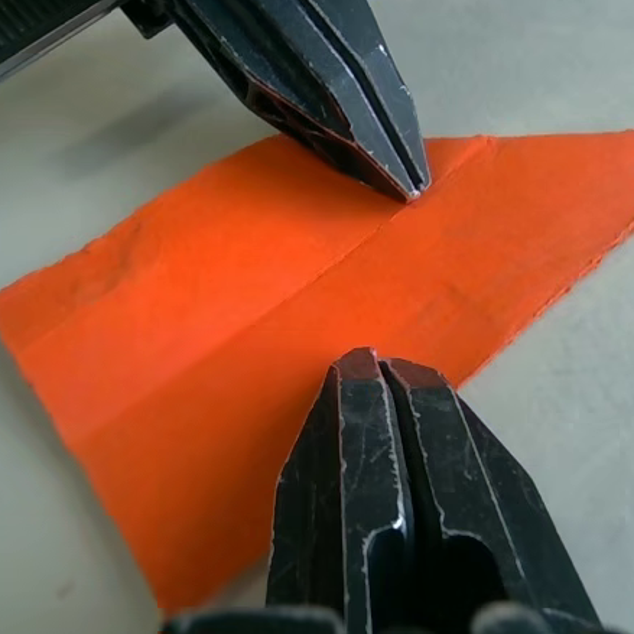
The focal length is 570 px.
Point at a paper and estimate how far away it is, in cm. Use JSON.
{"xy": [176, 344], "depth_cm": 11.4}
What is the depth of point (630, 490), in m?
0.090
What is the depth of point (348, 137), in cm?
11.5
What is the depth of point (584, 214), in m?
0.117
